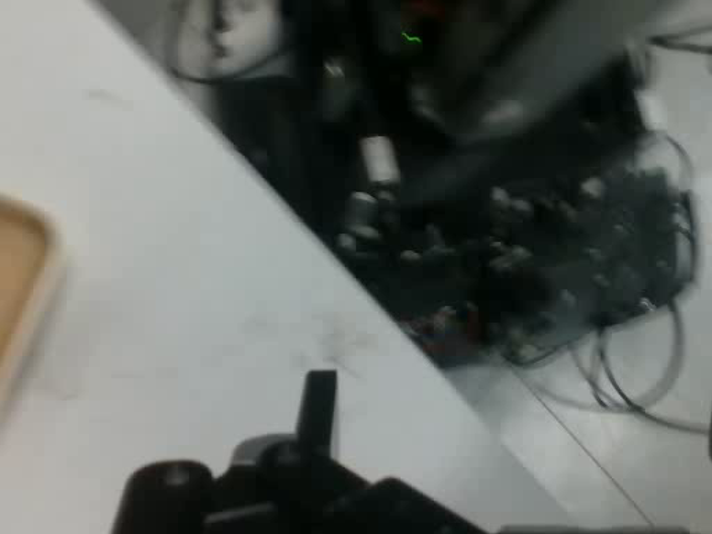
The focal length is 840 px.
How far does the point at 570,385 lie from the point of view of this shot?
approx. 133.2 cm
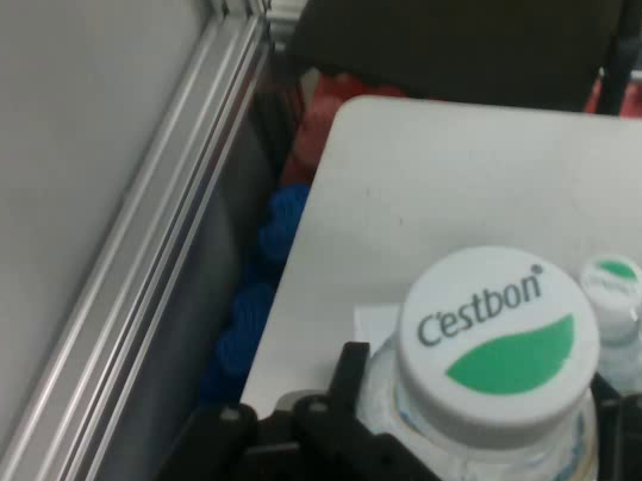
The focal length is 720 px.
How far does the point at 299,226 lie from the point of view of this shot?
approx. 63.7 cm
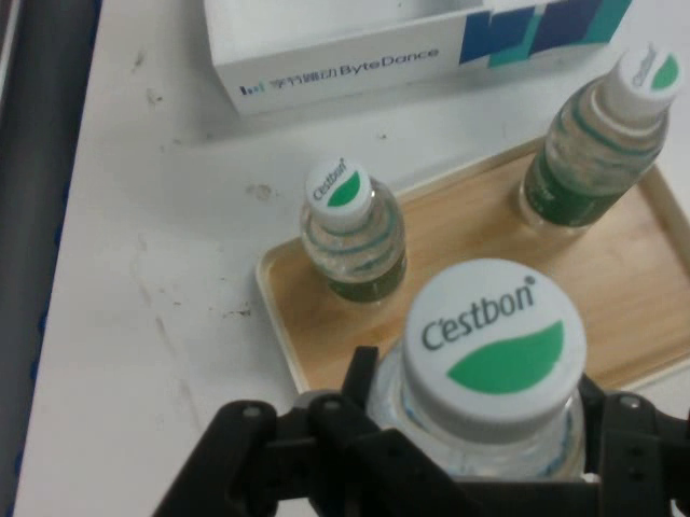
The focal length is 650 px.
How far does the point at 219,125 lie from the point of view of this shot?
approx. 53.5 cm
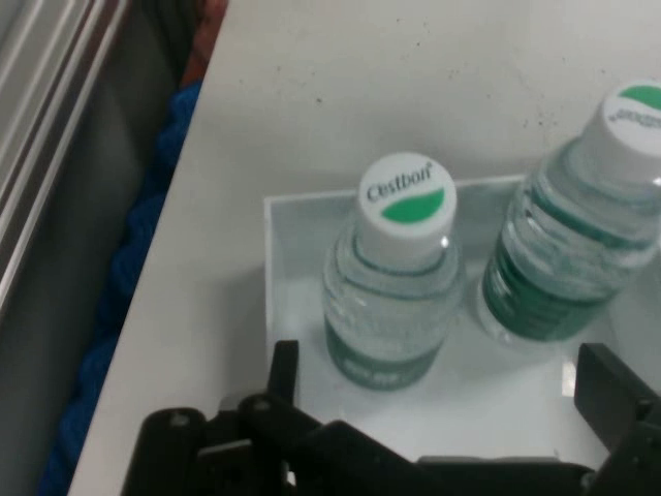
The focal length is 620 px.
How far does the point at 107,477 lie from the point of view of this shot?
approx. 35.7 cm
